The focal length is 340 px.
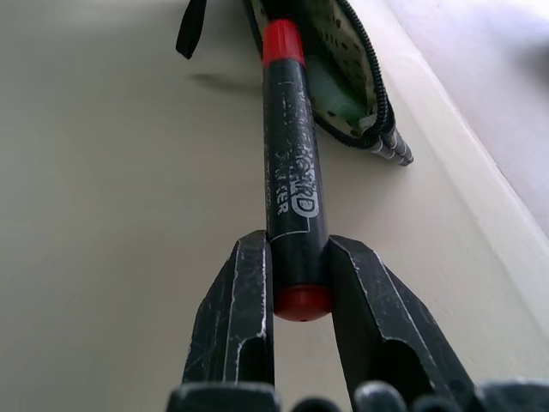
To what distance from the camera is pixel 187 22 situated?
20.1 cm

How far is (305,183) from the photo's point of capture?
3.90 inches

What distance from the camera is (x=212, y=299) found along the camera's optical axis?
0.067 meters

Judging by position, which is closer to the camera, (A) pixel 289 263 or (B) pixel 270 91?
(A) pixel 289 263

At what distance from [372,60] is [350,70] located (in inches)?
0.83

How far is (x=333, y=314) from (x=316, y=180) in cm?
3.9

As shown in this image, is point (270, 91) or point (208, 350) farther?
point (270, 91)

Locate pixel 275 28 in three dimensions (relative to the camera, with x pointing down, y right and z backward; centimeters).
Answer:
(-7.6, 0.2, -14.5)

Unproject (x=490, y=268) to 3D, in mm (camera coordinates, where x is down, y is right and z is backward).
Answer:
(38, 132, -201)

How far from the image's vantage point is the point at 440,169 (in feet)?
0.796

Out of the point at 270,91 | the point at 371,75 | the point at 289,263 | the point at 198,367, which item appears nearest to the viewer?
the point at 198,367

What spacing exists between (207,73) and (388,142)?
12.4 cm

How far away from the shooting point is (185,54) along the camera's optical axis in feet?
0.697

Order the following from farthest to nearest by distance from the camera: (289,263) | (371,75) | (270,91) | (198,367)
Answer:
(371,75) → (270,91) → (289,263) → (198,367)

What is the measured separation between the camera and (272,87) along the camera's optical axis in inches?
4.84

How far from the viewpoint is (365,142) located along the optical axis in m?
0.175

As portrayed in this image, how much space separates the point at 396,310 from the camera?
0.063 m

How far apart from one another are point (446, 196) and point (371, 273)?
18.6 centimetres

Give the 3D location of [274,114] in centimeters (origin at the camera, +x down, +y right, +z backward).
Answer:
(-3.1, 0.1, -11.5)

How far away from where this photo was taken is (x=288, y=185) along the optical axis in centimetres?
9.9

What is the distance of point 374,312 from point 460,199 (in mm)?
202
